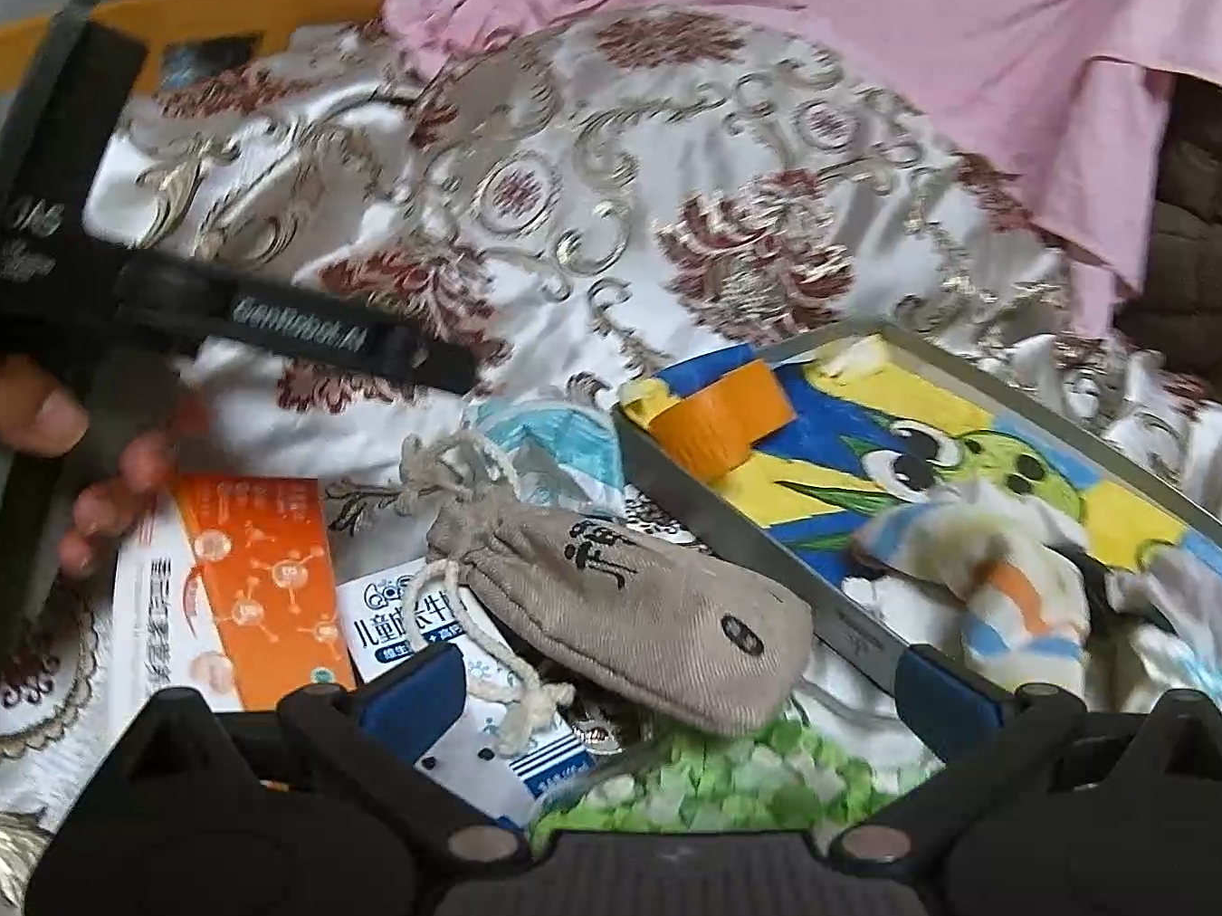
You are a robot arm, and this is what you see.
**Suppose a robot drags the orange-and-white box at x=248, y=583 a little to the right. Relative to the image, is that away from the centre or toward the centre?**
toward the centre

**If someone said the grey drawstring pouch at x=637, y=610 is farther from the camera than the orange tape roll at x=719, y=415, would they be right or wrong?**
wrong

